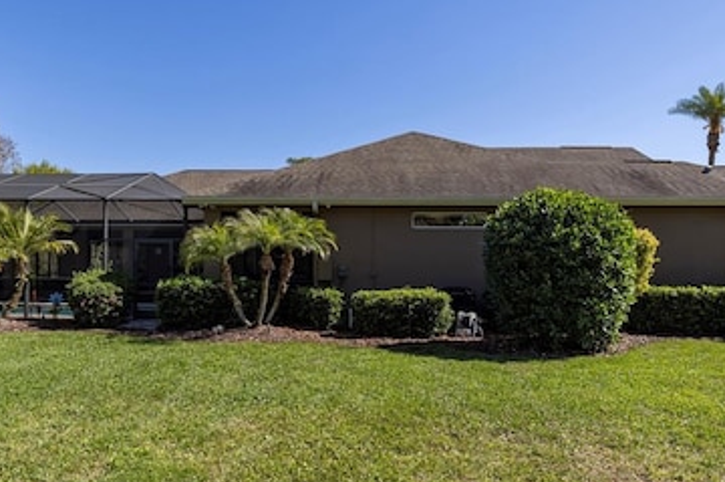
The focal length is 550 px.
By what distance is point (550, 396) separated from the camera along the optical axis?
6249 millimetres

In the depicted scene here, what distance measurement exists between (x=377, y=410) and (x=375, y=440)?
0.87m

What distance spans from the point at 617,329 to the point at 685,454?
4.80 metres

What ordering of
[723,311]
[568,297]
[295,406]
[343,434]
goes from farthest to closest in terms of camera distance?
1. [723,311]
2. [568,297]
3. [295,406]
4. [343,434]

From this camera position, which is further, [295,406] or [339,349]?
[339,349]

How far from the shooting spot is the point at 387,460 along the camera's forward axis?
168 inches

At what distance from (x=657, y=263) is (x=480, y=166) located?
4738 mm

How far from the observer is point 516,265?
9050mm

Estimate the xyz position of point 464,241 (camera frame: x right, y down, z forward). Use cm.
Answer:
(234, 4, 1299)

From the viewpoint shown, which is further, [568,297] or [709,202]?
[709,202]

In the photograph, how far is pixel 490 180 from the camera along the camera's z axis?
13.6 m

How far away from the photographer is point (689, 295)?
10837 mm

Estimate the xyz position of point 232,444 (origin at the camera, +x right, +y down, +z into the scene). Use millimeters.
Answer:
(-1103, 1728, 4550)

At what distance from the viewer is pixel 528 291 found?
8937 millimetres

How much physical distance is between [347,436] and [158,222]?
504 inches

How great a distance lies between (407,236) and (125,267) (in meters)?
9.28

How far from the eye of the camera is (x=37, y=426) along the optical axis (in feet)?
16.3

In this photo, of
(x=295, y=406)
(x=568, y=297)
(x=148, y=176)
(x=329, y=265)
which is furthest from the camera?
(x=148, y=176)

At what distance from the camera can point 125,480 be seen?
3.80 m

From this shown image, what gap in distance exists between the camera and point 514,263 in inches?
356

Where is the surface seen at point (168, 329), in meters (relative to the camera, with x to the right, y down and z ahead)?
(-3.93, 1.81, 10.90)

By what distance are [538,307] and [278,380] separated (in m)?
4.40
